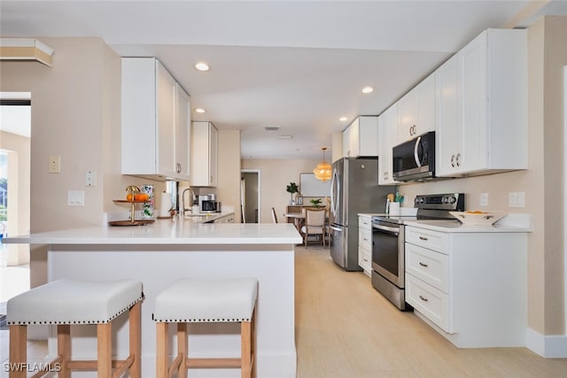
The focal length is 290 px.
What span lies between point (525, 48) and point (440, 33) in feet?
1.84

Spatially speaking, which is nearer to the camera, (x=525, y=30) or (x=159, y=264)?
(x=159, y=264)

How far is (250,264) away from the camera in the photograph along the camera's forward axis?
5.44 feet

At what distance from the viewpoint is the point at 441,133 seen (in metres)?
2.50

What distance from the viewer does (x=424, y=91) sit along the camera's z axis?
2762 millimetres

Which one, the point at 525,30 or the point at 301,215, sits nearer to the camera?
the point at 525,30

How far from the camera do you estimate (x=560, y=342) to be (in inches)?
71.8

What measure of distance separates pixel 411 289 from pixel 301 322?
0.99 metres

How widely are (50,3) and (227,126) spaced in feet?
9.70

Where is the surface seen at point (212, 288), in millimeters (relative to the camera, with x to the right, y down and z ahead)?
(-332, 462, 1328)

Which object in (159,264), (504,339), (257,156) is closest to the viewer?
(159,264)

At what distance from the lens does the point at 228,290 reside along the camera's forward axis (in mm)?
1293

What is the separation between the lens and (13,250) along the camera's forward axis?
4.29 m

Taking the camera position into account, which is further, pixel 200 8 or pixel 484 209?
pixel 484 209

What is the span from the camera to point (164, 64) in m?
2.50

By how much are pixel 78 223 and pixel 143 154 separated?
692 millimetres

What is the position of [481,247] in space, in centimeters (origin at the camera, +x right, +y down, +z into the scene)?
(136, 40, 196)

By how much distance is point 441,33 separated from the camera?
207cm

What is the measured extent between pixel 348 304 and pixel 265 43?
247cm

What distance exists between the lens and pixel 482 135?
2000 millimetres

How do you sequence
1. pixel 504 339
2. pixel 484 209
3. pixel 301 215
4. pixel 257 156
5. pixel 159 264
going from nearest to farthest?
pixel 159 264
pixel 504 339
pixel 484 209
pixel 301 215
pixel 257 156

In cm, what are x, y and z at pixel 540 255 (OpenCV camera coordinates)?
(167, 43, 185)

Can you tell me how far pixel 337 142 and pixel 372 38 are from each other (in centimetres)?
299
